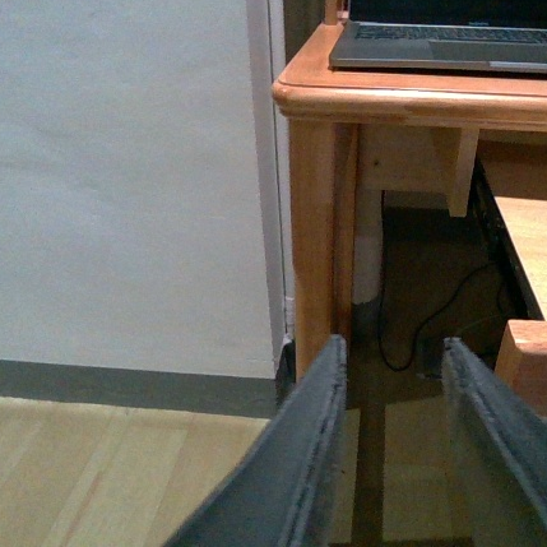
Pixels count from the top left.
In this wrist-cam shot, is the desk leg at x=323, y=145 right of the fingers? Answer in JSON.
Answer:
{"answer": false}
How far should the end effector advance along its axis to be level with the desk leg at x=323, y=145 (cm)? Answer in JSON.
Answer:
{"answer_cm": 30.1}
